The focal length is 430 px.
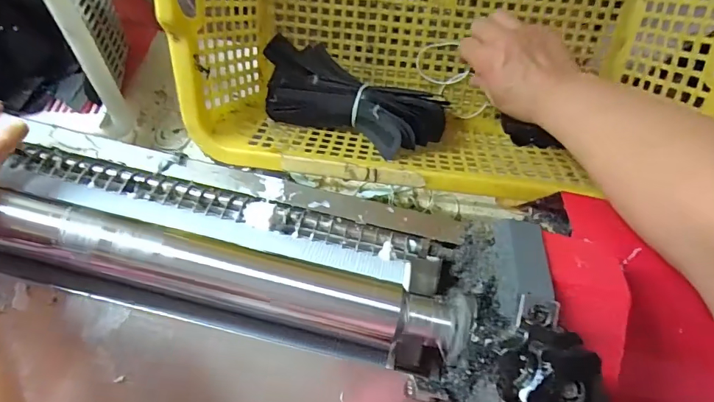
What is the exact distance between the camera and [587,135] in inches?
13.54

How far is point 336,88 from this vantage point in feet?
1.604

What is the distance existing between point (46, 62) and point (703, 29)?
0.706 metres

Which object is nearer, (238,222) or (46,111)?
(238,222)

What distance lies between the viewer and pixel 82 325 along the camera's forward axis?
33.2 centimetres

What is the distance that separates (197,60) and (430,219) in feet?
0.888

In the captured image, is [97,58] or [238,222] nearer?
[238,222]

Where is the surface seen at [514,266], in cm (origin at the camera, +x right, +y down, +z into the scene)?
(9.3, 3.9, 25.8)

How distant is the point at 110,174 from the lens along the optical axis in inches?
15.01

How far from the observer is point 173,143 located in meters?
0.554

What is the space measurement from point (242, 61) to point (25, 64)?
259 millimetres

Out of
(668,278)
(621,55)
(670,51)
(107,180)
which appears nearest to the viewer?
(668,278)

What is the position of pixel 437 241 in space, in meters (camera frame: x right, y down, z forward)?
(0.069, 0.035, 0.373)

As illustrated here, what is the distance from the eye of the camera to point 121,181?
1.240 feet

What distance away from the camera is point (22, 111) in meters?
0.501

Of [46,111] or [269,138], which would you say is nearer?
[269,138]

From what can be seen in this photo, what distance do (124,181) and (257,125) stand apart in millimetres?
160

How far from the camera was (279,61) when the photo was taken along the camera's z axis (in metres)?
0.515

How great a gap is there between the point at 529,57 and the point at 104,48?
1.473ft

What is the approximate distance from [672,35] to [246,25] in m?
0.439

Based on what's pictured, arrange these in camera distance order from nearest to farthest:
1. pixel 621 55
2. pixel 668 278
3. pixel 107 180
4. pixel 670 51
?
1. pixel 668 278
2. pixel 107 180
3. pixel 670 51
4. pixel 621 55

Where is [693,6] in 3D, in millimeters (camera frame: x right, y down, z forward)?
(311, -180, 401)

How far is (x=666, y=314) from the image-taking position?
30.9cm
